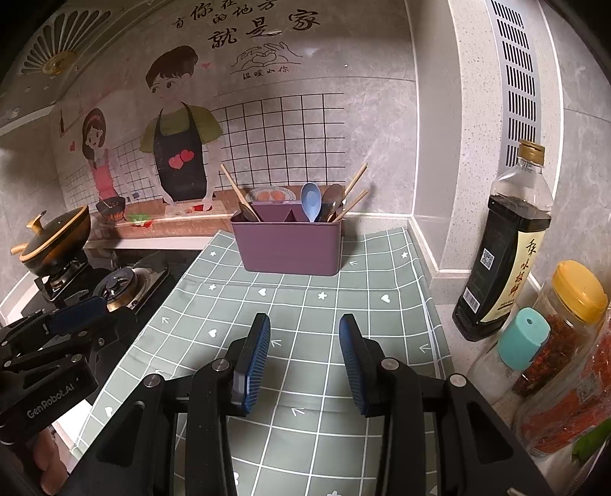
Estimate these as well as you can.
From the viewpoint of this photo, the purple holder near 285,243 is 38.8 centimeters away.
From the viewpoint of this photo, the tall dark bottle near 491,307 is 21.9 centimeters away.
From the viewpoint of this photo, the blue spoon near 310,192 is 37.4 centimeters away.
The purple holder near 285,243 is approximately 18.2 centimeters in width.
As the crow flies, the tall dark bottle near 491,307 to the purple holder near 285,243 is 32.4 centimeters.
